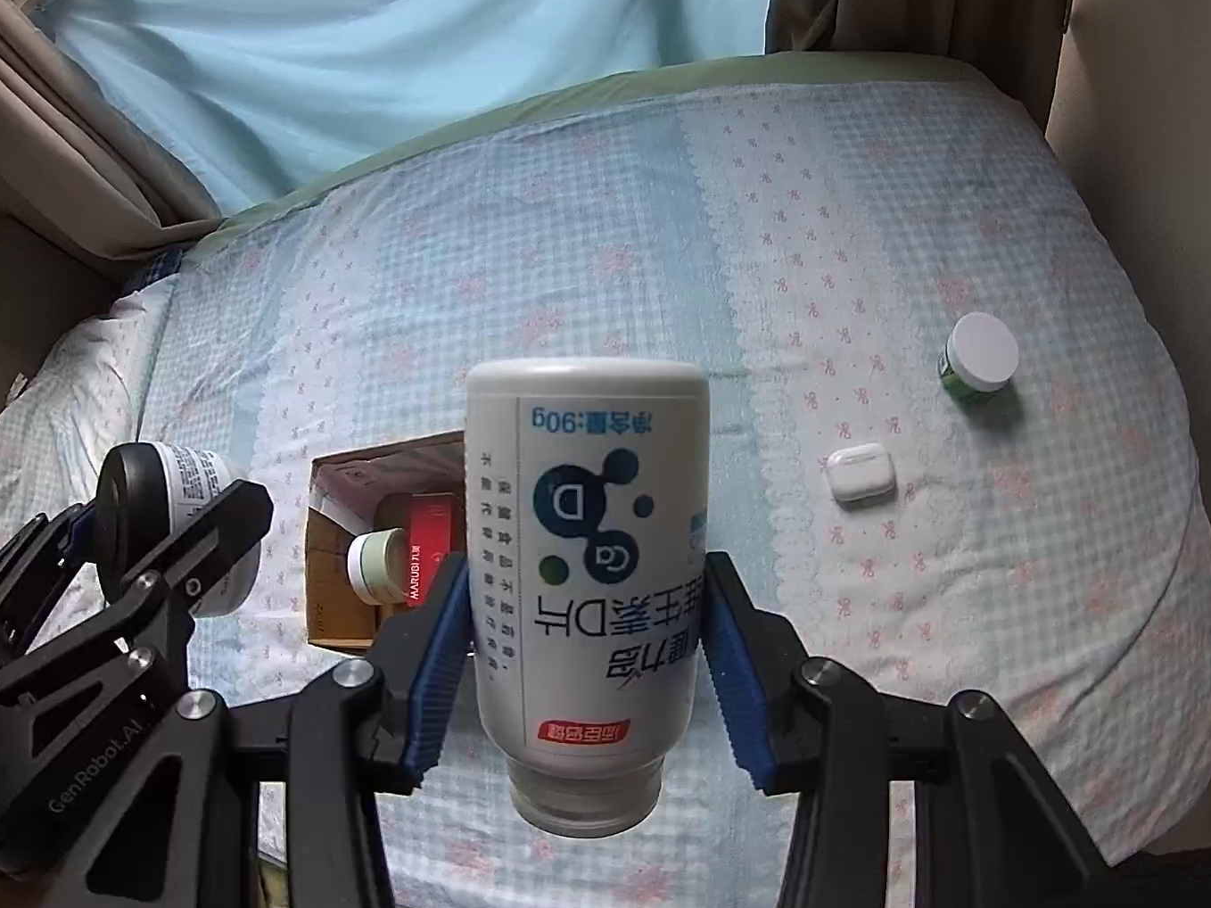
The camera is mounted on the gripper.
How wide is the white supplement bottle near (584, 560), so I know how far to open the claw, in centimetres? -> 4.2 centimetres
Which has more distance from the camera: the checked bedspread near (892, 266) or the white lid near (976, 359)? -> The checked bedspread
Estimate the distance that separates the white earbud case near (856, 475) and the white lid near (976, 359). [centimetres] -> 14.9 centimetres
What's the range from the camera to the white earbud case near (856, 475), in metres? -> 0.407 metres
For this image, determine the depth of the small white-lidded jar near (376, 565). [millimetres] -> 444 millimetres
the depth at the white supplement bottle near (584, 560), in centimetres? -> 8.5 centimetres
